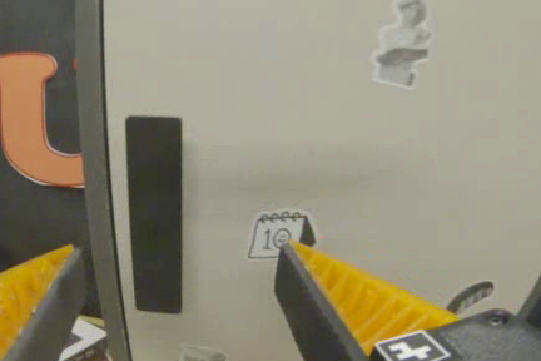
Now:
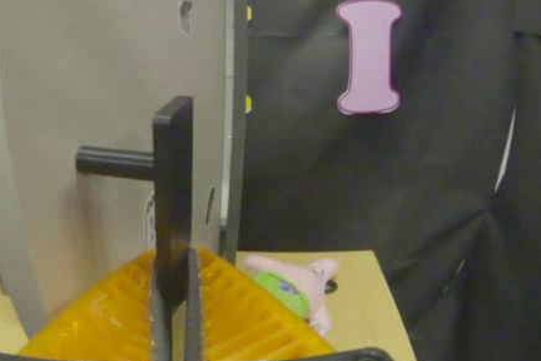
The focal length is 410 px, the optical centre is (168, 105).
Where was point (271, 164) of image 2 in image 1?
hidden
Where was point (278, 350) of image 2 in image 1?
on the gripper
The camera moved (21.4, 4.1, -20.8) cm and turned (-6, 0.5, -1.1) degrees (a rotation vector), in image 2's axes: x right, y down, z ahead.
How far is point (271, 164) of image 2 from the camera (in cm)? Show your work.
Match in image 1: hidden, so can't triangulate
Estimated depth ≈ 93.5 cm
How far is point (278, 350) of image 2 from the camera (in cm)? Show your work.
Match in image 1: it moves with the camera, so can't triangulate
Estimated depth ≈ 8.0 cm
